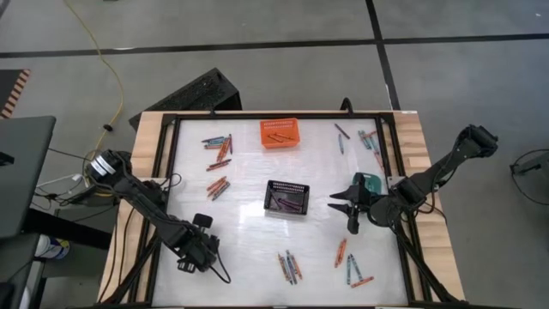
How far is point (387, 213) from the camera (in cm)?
67.7
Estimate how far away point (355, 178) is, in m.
0.83
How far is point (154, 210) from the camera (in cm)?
68.6
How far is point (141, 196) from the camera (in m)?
0.67
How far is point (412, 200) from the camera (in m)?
0.71
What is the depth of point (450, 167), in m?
0.70
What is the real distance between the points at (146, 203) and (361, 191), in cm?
56.3
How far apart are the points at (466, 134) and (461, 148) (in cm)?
6.5
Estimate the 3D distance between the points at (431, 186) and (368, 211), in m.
0.17
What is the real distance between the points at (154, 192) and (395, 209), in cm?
72.1
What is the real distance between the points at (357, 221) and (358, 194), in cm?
9.0
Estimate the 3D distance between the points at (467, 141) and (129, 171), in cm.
86.4
